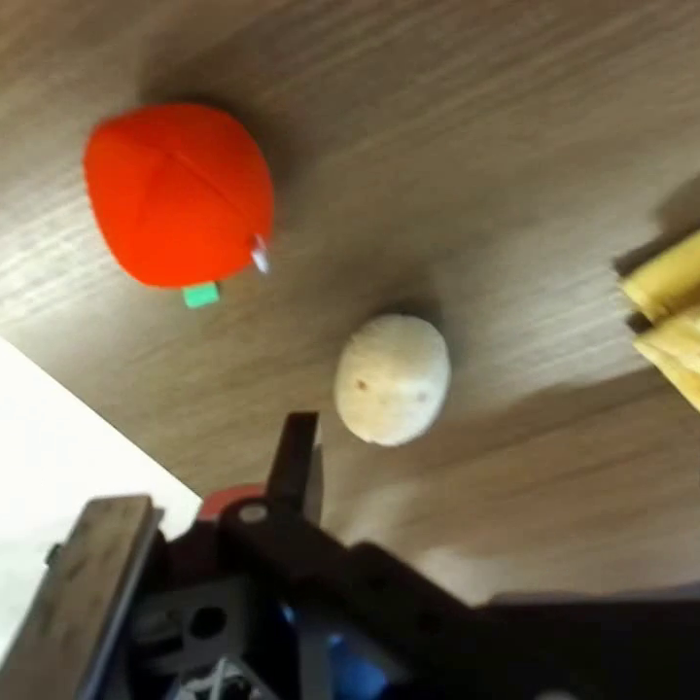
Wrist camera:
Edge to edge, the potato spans 42 millimeters.
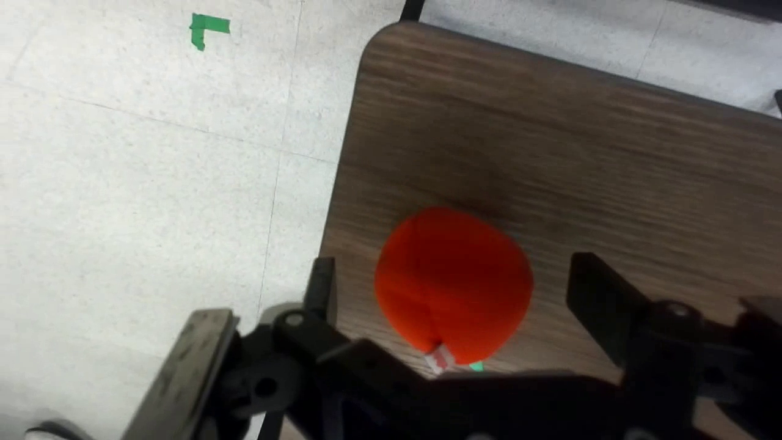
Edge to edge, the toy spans 51 millimeters.
